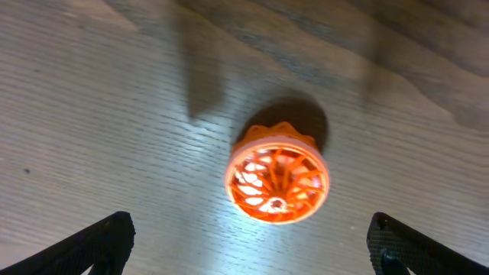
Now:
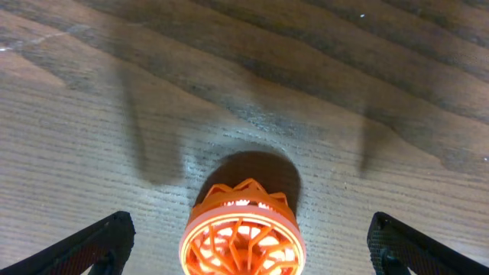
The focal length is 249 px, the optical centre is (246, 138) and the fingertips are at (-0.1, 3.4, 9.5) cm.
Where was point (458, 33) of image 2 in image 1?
out of view
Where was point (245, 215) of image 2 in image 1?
[284, 144]
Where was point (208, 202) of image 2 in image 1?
[249, 137]
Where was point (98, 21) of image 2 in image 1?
out of view
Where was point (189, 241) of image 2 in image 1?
[234, 165]
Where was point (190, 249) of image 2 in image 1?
[235, 172]
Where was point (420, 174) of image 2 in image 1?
[434, 127]
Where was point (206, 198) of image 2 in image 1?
[247, 135]
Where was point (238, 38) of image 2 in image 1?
out of view
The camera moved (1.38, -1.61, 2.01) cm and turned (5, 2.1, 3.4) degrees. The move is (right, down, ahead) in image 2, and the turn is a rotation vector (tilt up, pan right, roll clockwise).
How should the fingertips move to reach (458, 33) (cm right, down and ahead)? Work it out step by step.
In image 1: out of view, so can't triangulate
Depth by eye ≈ 8.8 cm
Right of the camera = (x - centre x) × depth / focal length = (458 - 246) × 8.8 / 249 = 7.5 cm
Down from the camera = (y - centre y) × depth / focal length = (33 - 138) × 8.8 / 249 = -3.7 cm
Offset = (right, down, depth) - fingertips = (7.5, -3.7, 8.8) - (-0.1, 3.4, 9.5) = (7.6, -7.1, -0.7) cm
Between the fingers? no
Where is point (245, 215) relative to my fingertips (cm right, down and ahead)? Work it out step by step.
In image 1: (284, 144)
Lens distortion: small
With the camera's turn undone = (284, 144) rotated by (-5, -2.1, -3.4) degrees = (276, 164)
Parallax in y = 164 - 215 = -51 px
Pixels from centre = 164 - 138 = 26 px
Depth = (focal length × move down - pixels from centre × move ahead) / parallax = (249 × (-1.61) - 26 × 2.01) / (-51) = (-400.89 - 52.26) / (-51) = -453.15 / (-51) = 8.9 cm
Right of the camera = (x - centre x) × depth / focal length = (245 - 246) × 8.9 / 249 = 0.0 cm
Down from the camera = (y - centre y) × depth / focal length = (215 - 138) × 8.9 / 249 = 2.8 cm
Offset = (right, down, depth) - fingertips = (0.0, 2.8, 8.9) - (-0.1, 3.4, 9.5) = (0.1, -0.6, -0.6) cm
Between the fingers? yes
